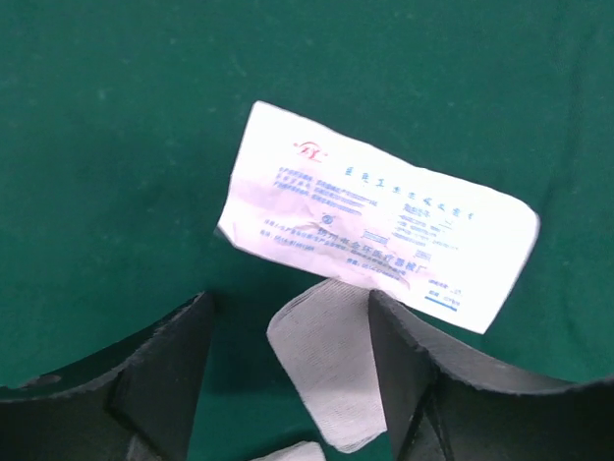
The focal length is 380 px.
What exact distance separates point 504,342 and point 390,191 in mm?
79

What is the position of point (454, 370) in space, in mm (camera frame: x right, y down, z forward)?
(29, 27, 74)

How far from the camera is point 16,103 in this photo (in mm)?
142

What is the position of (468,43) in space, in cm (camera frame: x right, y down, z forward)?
(6.1, -7.0, 14.2)

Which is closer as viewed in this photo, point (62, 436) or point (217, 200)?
point (62, 436)

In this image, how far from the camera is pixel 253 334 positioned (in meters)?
0.15

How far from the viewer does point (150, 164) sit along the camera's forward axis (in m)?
0.14

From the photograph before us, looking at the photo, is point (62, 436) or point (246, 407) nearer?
point (62, 436)

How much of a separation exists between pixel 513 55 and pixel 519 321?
4.12 inches

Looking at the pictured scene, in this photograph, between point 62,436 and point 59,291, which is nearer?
point 62,436

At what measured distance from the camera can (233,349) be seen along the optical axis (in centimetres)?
15.3

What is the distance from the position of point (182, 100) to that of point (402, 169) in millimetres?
86

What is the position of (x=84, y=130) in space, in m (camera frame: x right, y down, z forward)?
(-0.083, -0.037, 0.144)

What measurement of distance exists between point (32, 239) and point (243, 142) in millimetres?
90

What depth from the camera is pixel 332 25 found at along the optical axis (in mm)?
141

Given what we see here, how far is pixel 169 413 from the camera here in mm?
100

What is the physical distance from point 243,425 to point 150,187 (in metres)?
0.10

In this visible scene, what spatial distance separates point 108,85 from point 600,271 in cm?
20.6

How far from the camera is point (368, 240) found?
147 mm

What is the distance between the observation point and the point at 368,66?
0.468ft

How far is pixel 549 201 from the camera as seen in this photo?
149 millimetres
